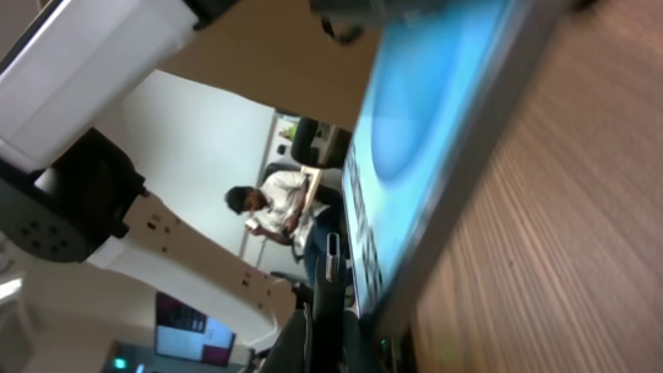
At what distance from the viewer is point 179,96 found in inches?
100.19

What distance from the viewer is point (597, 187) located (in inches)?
10.41

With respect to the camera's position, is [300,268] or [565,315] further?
[300,268]

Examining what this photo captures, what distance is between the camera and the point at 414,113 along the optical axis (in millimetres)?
79

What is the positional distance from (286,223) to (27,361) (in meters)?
2.663

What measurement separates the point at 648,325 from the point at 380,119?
20.9 centimetres

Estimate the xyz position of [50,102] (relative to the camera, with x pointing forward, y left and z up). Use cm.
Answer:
(23.7, 17.1, 5.1)

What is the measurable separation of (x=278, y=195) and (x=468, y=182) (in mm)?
2534

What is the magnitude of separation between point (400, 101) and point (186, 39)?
0.536 feet

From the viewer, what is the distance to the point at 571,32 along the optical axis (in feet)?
1.068

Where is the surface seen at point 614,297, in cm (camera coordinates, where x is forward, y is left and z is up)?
(23.3, -16.6, -6.5)

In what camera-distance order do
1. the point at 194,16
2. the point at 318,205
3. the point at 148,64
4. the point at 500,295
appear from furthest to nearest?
the point at 318,205 > the point at 500,295 > the point at 148,64 > the point at 194,16

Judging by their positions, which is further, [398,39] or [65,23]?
[65,23]

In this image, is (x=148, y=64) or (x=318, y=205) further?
(x=318, y=205)

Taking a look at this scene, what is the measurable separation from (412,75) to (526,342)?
278 mm

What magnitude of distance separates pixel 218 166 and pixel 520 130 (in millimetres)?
2573

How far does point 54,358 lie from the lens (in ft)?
10.831

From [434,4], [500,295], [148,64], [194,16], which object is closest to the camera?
[434,4]

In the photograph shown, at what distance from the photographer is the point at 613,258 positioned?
0.240 meters

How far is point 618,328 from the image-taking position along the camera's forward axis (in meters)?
0.227

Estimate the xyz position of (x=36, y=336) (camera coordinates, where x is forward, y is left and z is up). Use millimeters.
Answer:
(3400, 2573, -1308)

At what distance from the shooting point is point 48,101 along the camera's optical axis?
23.6 centimetres

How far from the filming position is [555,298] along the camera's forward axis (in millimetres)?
275
